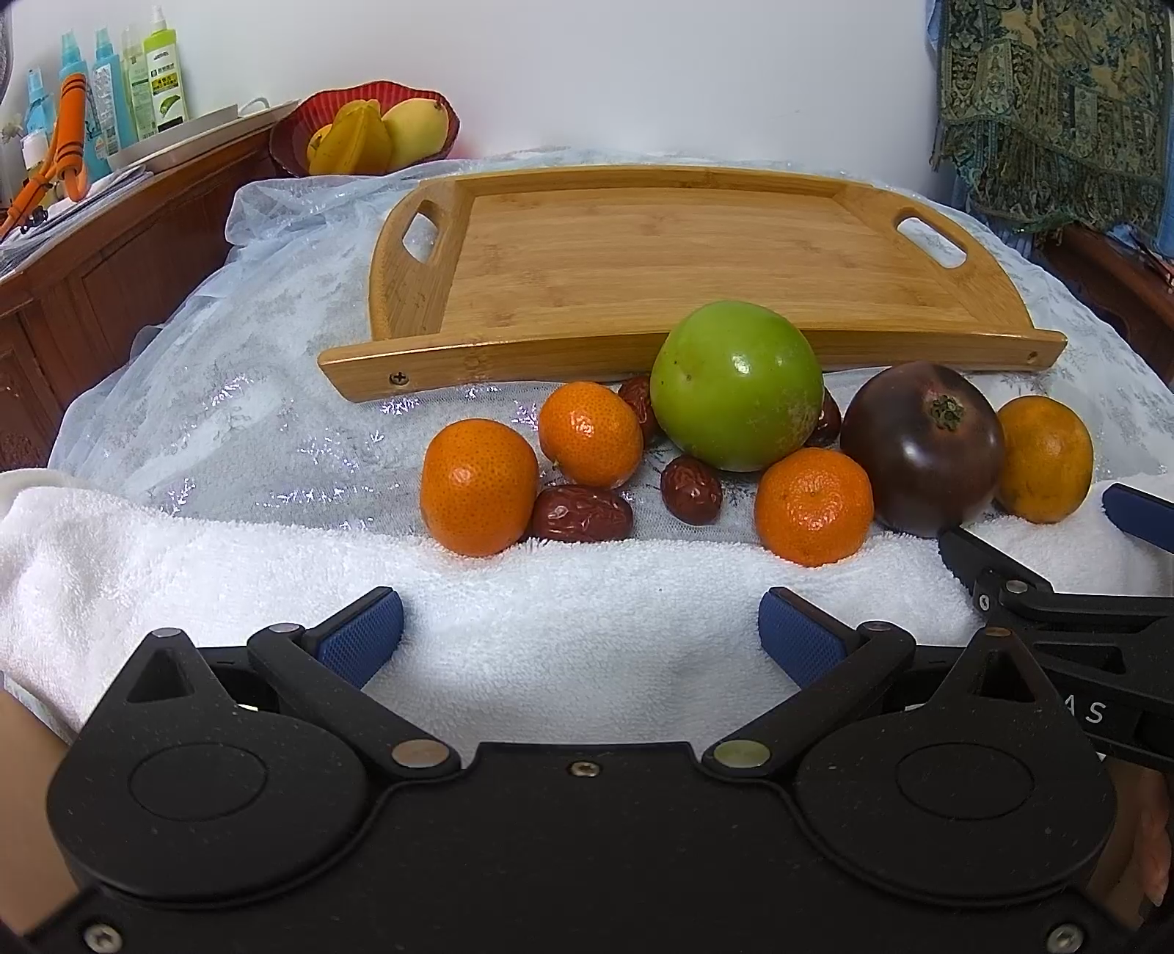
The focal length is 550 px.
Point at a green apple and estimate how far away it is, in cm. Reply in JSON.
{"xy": [735, 372], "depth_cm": 16.2}
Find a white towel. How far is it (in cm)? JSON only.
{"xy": [633, 641], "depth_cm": 13.9}
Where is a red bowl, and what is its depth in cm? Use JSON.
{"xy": [291, 133], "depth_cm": 47.8}
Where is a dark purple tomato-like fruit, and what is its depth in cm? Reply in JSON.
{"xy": [923, 432], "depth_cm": 15.7}
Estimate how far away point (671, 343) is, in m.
0.18
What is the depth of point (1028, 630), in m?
0.11
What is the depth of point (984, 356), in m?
0.22
